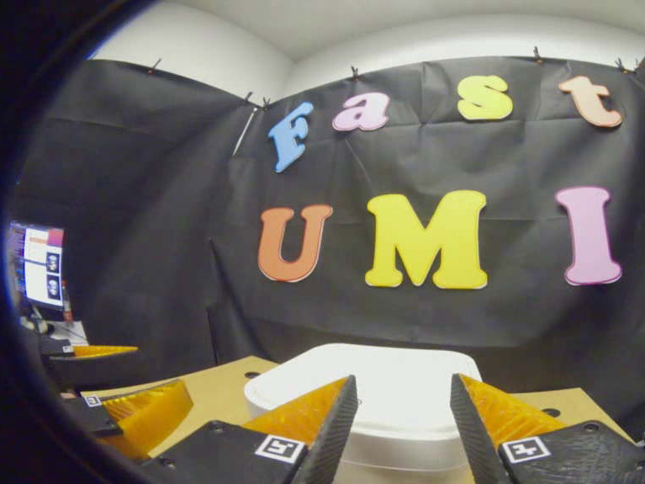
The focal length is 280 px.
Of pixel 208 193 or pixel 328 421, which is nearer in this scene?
pixel 328 421

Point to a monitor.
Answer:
(39,266)

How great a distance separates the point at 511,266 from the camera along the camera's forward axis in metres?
0.543

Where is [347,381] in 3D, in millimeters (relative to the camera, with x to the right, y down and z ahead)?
(9, 94, 140)

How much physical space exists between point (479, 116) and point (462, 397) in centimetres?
89.9

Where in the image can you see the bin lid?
(389, 389)

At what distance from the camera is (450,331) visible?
0.610 meters

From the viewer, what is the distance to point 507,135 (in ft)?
1.987

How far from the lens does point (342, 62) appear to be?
1590 mm

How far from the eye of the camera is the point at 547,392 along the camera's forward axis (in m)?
0.427

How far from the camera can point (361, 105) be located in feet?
3.153

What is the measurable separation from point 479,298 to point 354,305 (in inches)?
14.59

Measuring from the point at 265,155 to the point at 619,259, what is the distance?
1.423 m

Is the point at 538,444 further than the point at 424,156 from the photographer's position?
No

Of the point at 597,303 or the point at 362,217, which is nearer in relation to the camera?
the point at 597,303

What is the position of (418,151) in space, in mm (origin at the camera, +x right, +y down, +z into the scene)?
(286, -333, 770)

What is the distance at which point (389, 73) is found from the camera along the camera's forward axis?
3.111 feet

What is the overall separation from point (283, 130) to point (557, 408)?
1575 mm

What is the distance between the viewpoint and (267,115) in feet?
4.361
